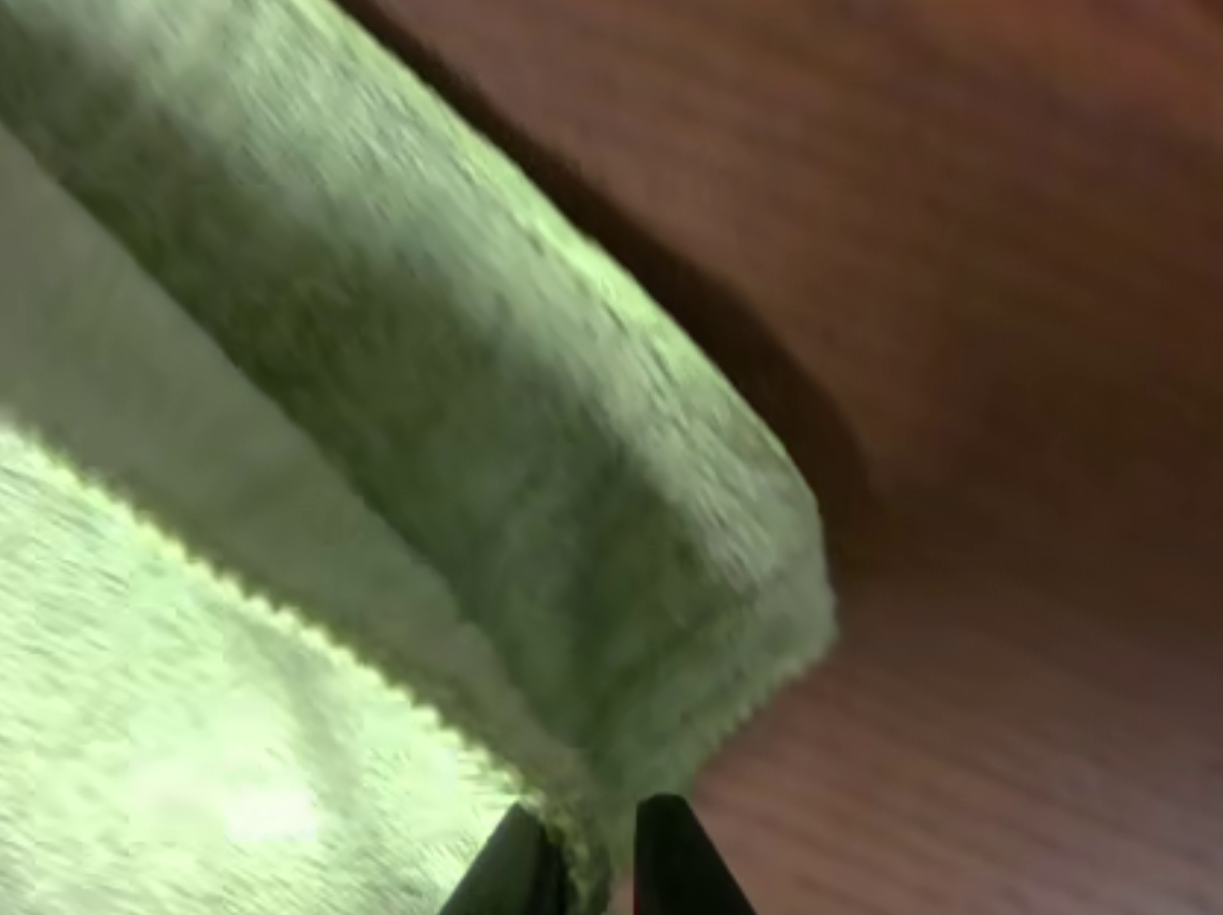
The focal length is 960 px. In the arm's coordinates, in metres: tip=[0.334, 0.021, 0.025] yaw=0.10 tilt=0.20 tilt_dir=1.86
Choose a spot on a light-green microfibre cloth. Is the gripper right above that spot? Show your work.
Light-green microfibre cloth: pixel (241, 526)
Spot straight below the gripper: (598, 735)
Offset right in the picture ~ -0.044 m
Offset up in the picture ~ 0.029 m
Picture right, in the arm's axes = (cos(yaw), sin(yaw)) = (cos(0.10), sin(0.10)) = (0.995, 0.100)
Picture up, in the arm's axes = (-sin(yaw), cos(yaw)) = (-0.100, 0.995)
Move = offset right * picture right + offset up * picture up = -0.044 * (0.995, 0.100) + 0.029 * (-0.100, 0.995) = (-0.047, 0.024) m
Goal = tip + move = (0.334, 0.021) + (-0.047, 0.024) = (0.287, 0.045) m
Distance to move = sqrt((-0.047)**2 + 0.024**2) = 0.053 m
Lined up (within 0.02 m)? 0.053 >= 0.02, so no
